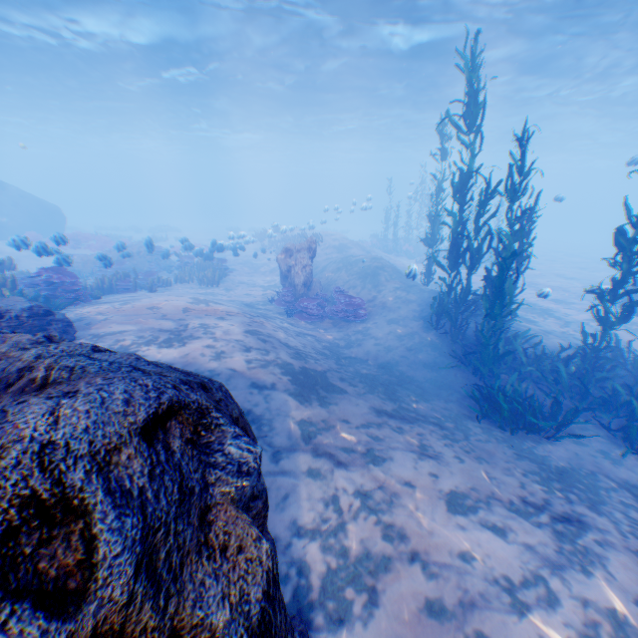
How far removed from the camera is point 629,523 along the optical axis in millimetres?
4277

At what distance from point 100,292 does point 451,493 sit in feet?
40.2

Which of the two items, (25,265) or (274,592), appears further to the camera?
(25,265)

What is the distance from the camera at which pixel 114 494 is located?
3.51 ft

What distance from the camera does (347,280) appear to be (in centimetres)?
1437

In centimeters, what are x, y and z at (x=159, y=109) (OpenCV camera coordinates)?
(-1591, -2086, 3172)

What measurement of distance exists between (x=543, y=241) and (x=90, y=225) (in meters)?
69.3

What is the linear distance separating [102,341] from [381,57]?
22044 mm

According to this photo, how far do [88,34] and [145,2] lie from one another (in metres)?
5.75

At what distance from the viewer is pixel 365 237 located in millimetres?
44844

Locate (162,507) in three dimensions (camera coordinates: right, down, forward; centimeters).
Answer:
(-57, 69, 116)

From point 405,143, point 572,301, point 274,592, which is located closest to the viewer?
point 274,592

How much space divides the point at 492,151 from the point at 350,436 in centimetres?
5857

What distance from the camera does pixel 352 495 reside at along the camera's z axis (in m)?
3.93

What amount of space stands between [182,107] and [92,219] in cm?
4540

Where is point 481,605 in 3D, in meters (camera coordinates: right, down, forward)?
(1.50, 2.63, 2.93)

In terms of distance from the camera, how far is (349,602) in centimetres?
295

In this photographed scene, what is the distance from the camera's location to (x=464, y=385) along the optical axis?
831 cm

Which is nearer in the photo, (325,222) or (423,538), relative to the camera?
(423,538)

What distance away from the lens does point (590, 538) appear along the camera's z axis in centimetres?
378

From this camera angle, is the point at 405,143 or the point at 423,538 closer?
the point at 423,538

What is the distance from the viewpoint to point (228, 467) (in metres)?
1.51

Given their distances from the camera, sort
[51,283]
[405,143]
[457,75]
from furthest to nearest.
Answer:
[405,143] → [457,75] → [51,283]
